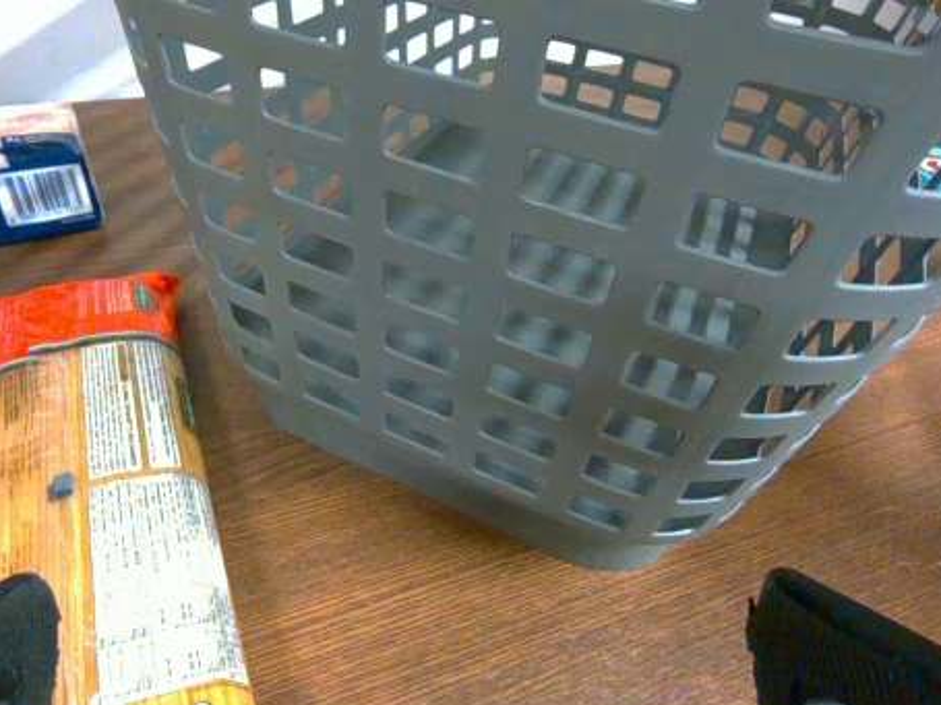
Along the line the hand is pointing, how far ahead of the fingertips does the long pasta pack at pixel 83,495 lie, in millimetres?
122 millimetres

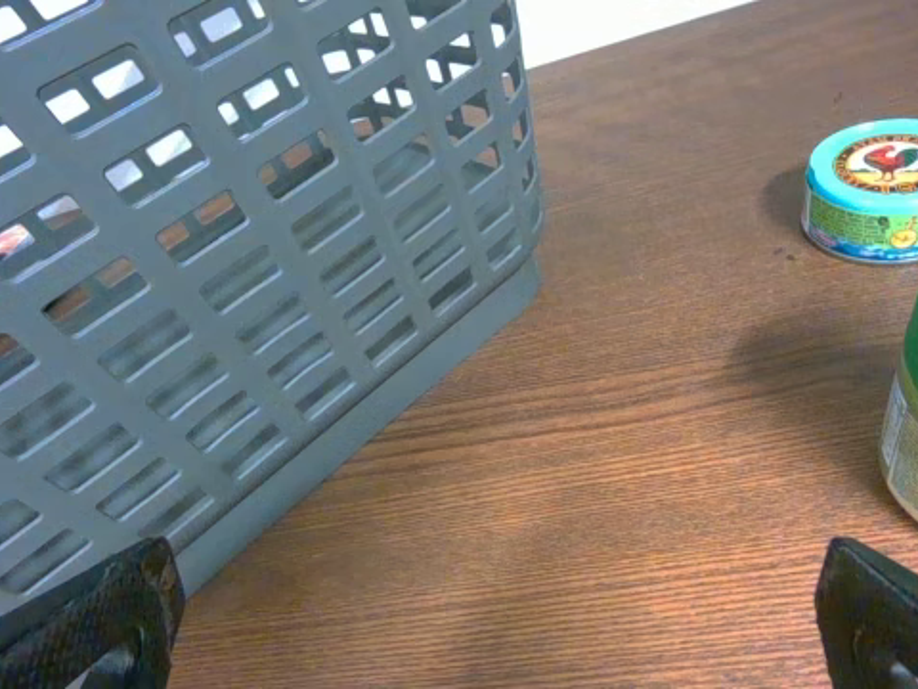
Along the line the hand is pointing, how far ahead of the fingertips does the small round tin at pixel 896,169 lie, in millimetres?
226 millimetres

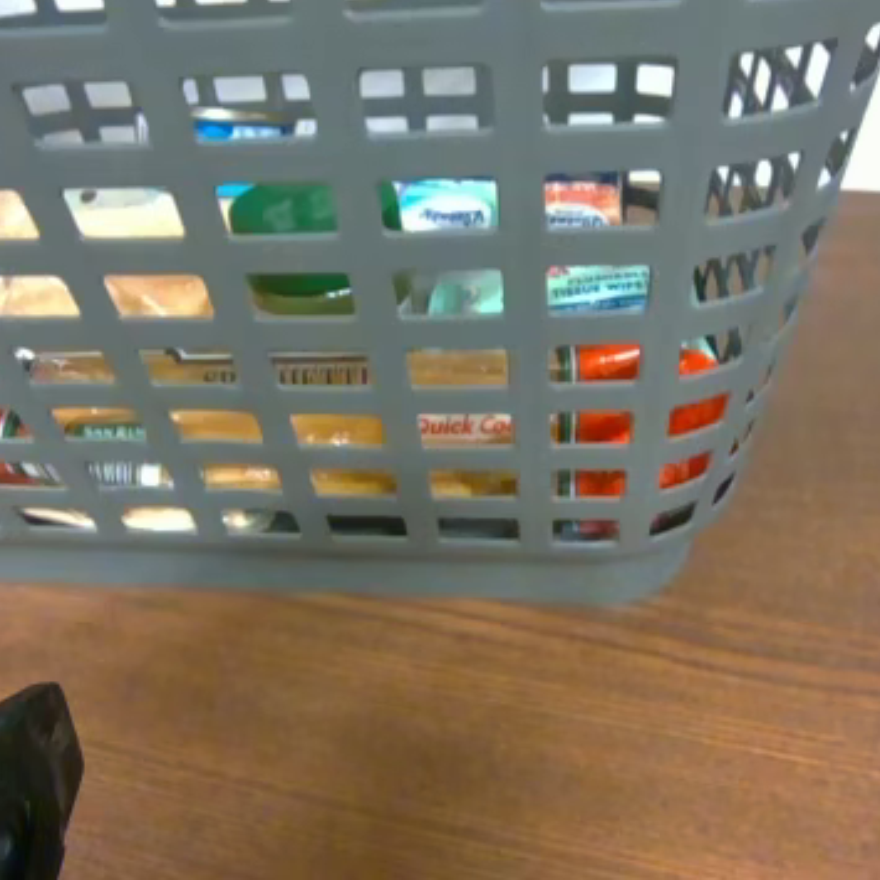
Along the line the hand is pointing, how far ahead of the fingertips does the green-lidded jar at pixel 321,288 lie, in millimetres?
132 millimetres

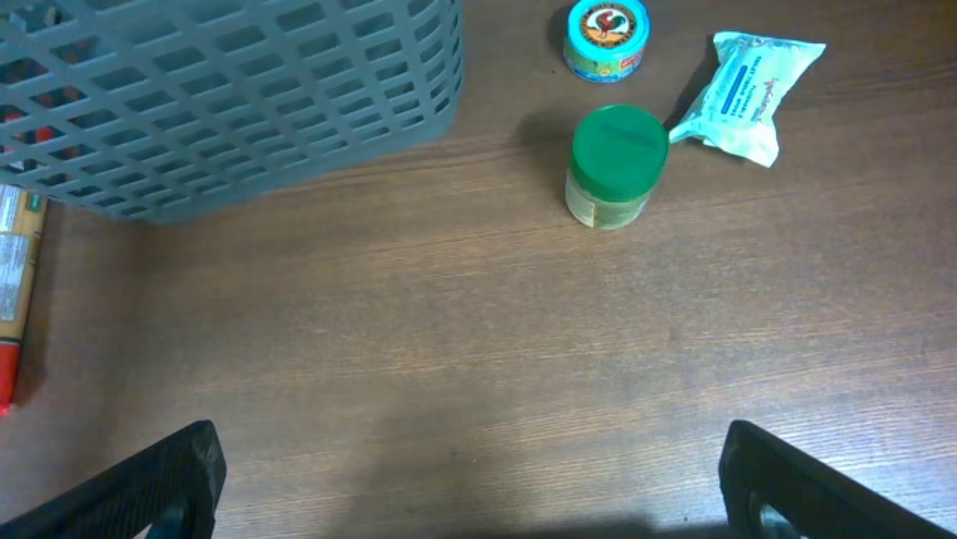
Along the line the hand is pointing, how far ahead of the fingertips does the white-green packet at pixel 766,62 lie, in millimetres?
366 millimetres

